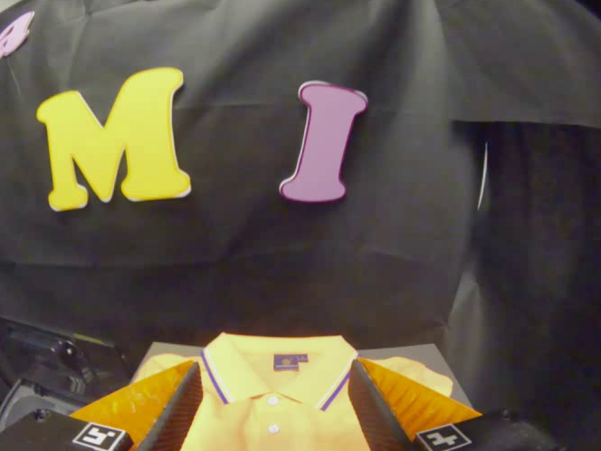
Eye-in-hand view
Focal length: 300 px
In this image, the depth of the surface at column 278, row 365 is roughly 0.314 m.
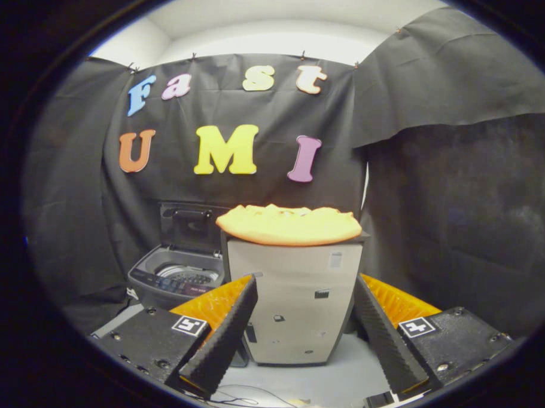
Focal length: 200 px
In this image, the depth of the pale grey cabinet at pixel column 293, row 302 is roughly 0.532 m.
